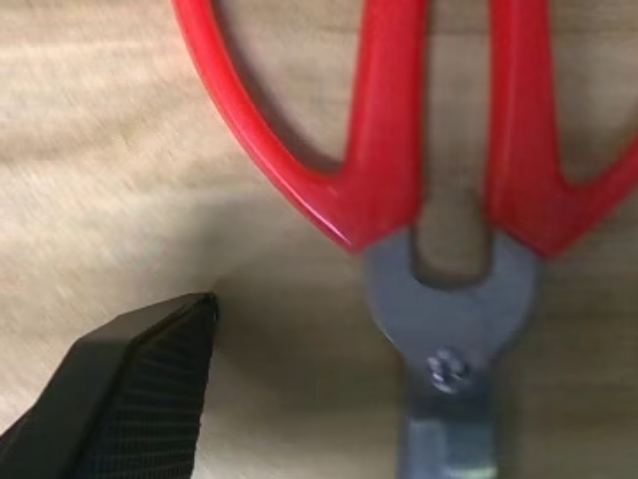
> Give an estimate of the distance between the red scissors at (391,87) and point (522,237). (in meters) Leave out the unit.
0.029
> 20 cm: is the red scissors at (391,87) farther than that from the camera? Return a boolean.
false
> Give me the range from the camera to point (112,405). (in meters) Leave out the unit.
0.070
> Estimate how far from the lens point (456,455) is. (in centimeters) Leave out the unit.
9.7
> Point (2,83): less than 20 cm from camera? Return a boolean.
true
